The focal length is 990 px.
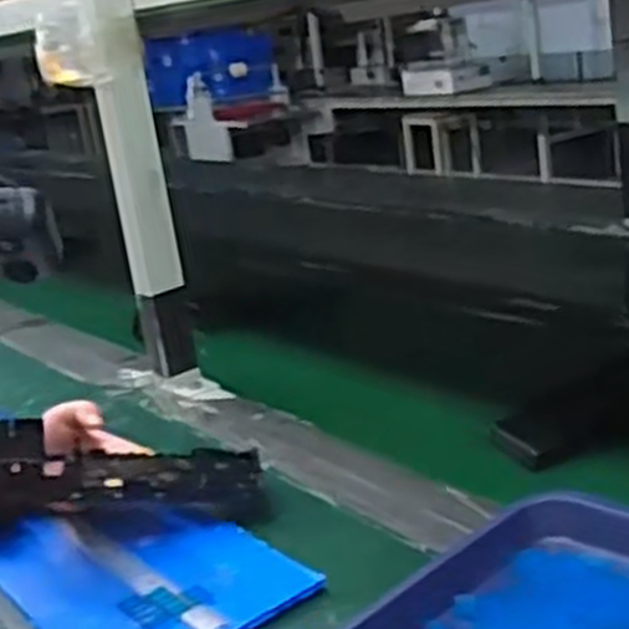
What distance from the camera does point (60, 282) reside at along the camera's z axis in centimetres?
179.0

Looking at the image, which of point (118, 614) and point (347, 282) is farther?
point (347, 282)

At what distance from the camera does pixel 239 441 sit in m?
0.969

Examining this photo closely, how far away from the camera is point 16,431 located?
832mm

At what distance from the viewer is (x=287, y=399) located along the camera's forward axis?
4.103ft

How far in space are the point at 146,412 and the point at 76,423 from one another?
0.241m

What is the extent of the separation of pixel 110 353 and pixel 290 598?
2.351ft

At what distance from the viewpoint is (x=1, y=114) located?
1.676 meters

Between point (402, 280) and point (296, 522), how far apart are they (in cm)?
102.9

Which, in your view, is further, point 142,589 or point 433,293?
point 433,293

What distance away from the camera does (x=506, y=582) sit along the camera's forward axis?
662mm

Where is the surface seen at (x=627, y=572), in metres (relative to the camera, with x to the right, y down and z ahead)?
(0.207, 0.171, 0.640)

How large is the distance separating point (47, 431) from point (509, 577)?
39.4cm

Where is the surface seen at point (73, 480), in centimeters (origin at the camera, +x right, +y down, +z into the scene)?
(-18.2, 12.8, 79.3)

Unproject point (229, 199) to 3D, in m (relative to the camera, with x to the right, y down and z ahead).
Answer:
(-0.231, -0.321, 2.822)

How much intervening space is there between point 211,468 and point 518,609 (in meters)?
0.306

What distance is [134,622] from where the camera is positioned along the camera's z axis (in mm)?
691

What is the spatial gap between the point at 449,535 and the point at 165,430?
1.346 ft

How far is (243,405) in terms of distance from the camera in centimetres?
107.1

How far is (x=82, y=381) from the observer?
1235 mm
